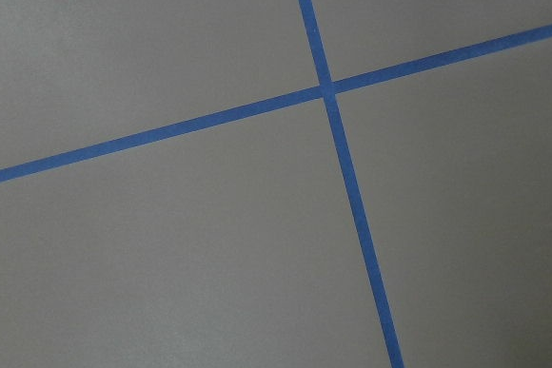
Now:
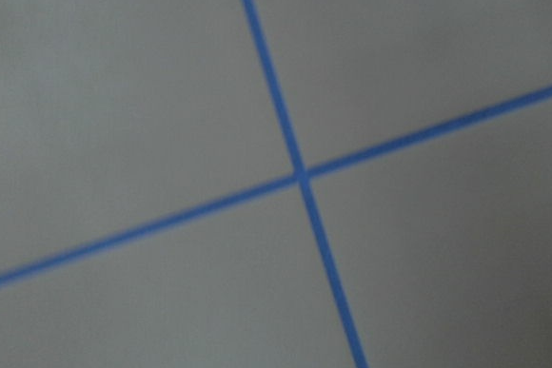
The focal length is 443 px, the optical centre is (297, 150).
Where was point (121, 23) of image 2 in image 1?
out of view
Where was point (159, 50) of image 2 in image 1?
out of view
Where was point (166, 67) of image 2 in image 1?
out of view
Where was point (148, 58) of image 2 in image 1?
out of view
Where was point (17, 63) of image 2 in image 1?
out of view
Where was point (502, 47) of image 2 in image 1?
out of view
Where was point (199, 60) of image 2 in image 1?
out of view
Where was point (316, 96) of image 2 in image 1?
out of view
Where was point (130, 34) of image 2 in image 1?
out of view
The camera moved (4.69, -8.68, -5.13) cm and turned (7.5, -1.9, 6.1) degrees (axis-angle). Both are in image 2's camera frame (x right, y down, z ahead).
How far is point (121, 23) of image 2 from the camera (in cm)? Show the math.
Same point in image 1: out of view, so can't triangulate
Depth ~ 40.9 cm
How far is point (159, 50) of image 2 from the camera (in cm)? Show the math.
Same point in image 1: out of view, so can't triangulate
Depth ~ 40.4 cm
